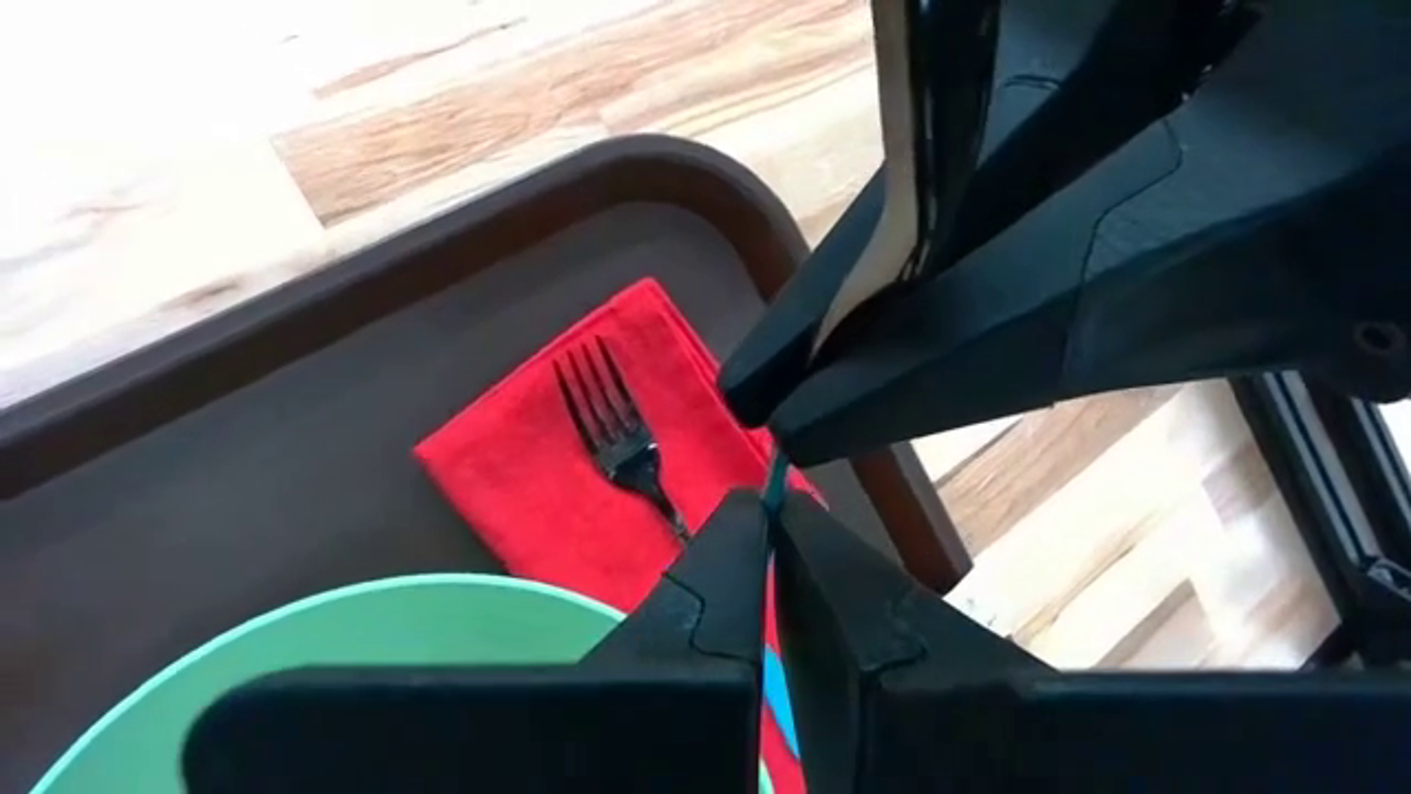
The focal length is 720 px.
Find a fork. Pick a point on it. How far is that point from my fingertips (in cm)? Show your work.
Where the fingertips would meet: pixel (777, 528), depth ≈ 11.0 cm
Fork: pixel (614, 433), depth ≈ 28.4 cm
Ahead = object depth - fingertip depth = 28.4 - 11.0 = 17.4 cm
Right of the fingertips ≈ -4.9 cm
Down from the fingertips ≈ -0.7 cm
Distance = √(ahead² + right² + down²) = √(17.4² + (-4.9)² + (-0.7)²) = 18.1 cm
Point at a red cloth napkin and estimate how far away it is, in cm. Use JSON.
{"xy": [576, 532], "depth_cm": 27.9}
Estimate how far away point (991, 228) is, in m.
0.087
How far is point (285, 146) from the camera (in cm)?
25.9
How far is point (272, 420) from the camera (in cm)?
25.0
